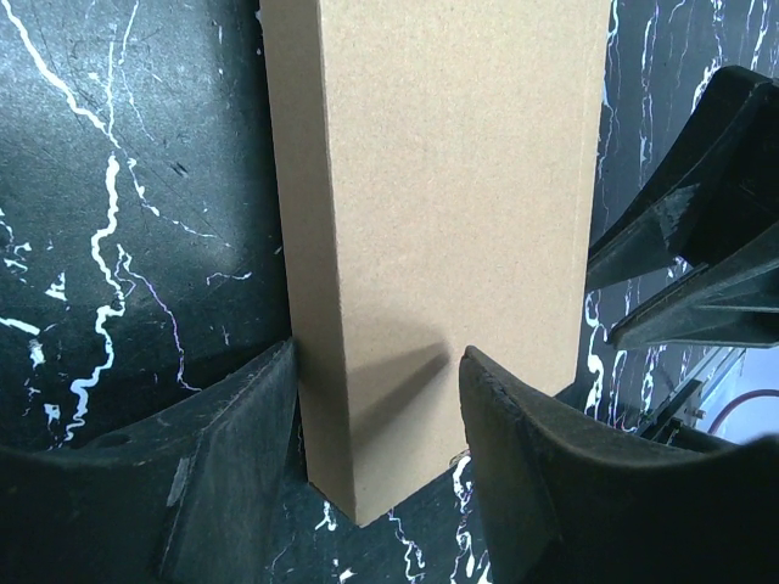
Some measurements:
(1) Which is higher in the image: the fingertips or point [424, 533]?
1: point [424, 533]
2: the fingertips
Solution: 2
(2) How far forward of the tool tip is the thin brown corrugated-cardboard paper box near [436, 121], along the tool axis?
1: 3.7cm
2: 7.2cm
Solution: 1
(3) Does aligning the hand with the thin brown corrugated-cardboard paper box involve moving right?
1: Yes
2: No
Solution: 1
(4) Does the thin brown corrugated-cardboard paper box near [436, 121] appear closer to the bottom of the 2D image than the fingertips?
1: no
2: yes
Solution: 1
